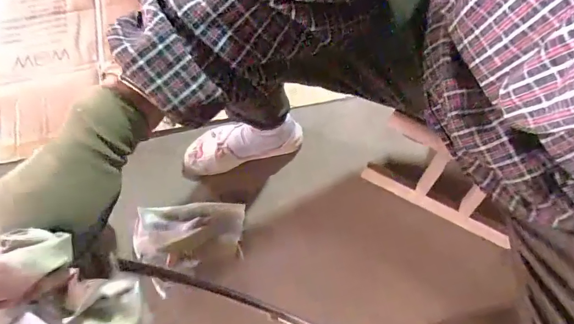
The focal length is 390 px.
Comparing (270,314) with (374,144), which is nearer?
(270,314)

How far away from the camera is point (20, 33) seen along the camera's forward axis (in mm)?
934

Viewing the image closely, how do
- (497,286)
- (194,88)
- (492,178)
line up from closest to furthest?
(194,88) < (492,178) < (497,286)

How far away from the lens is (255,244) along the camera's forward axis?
2.617 feet

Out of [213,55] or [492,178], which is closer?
[213,55]

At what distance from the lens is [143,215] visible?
0.794 m

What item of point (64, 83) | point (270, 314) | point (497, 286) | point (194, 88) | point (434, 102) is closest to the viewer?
point (194, 88)

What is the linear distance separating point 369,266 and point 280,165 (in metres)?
0.276

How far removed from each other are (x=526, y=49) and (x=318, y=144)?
0.575 meters

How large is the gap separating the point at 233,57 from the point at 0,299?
0.736 feet

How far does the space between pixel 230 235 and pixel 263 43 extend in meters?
0.536

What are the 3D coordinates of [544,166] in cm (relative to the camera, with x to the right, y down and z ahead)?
(21.4, 0.4, 32.7)

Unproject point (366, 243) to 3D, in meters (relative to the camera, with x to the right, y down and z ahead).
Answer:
(0.164, 0.167, 0.807)

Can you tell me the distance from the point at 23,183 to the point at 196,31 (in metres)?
0.171

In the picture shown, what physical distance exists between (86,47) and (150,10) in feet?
2.603

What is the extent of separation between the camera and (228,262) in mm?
778

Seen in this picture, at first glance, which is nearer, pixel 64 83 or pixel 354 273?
pixel 354 273

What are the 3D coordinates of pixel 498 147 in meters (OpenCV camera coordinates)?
(0.182, -0.012, 0.337)

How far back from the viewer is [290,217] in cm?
81.9

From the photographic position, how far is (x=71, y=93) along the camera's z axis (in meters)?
0.927

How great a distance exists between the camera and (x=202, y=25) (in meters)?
0.303

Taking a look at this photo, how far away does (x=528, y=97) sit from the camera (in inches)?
10.23

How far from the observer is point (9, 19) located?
938 millimetres
